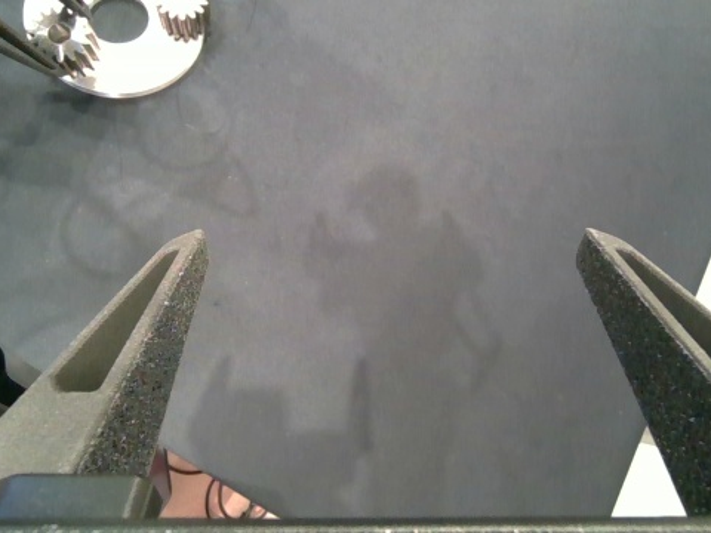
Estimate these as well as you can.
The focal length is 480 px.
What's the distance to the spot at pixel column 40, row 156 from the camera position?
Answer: Close to 36.5 centimetres.
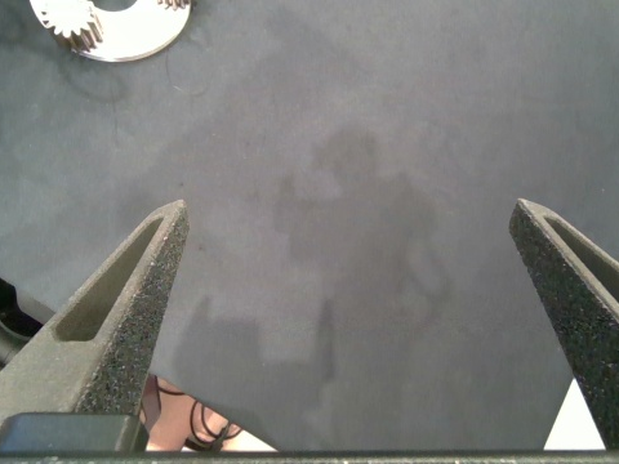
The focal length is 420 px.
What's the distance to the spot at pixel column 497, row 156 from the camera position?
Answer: Close to 42.5 centimetres.
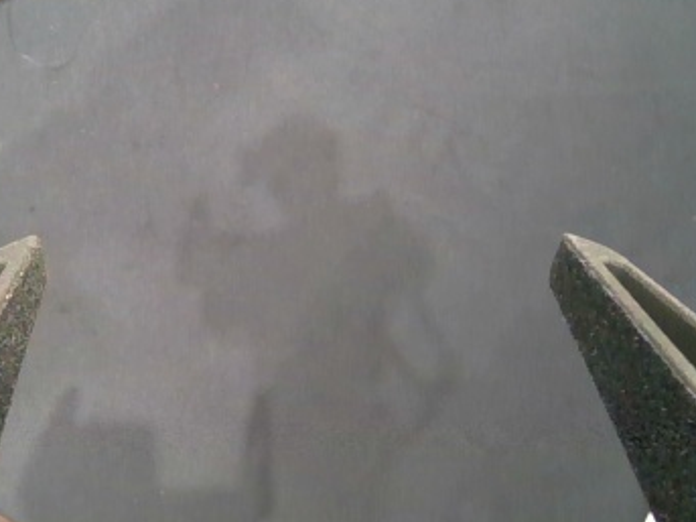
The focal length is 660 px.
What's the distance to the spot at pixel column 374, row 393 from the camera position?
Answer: Close to 39.0 centimetres.
